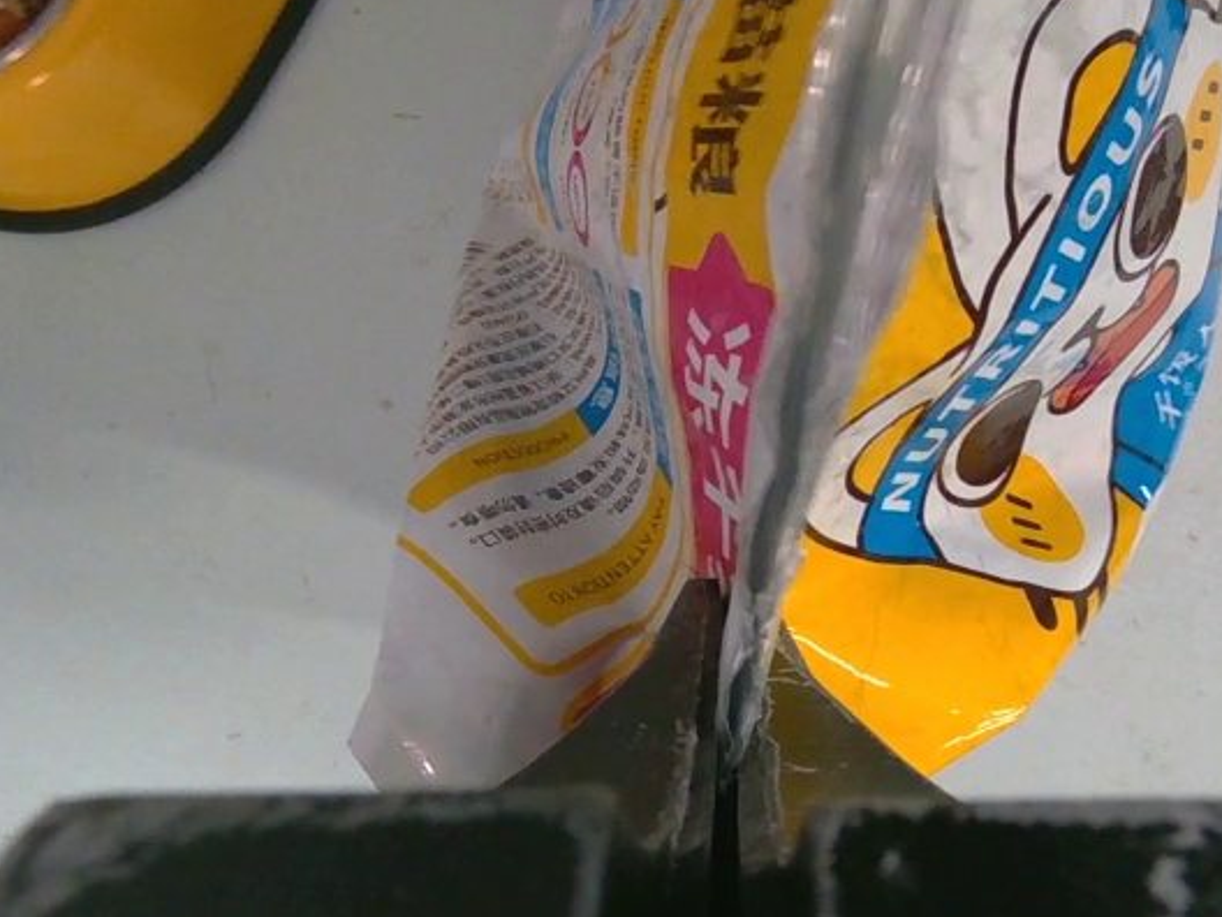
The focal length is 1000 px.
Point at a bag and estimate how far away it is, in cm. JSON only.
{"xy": [716, 221], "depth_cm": 13.0}
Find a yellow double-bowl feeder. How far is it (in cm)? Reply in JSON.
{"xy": [42, 140], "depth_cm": 34.5}
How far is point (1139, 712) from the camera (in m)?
0.35
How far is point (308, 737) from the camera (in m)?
0.38
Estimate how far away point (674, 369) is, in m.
0.15
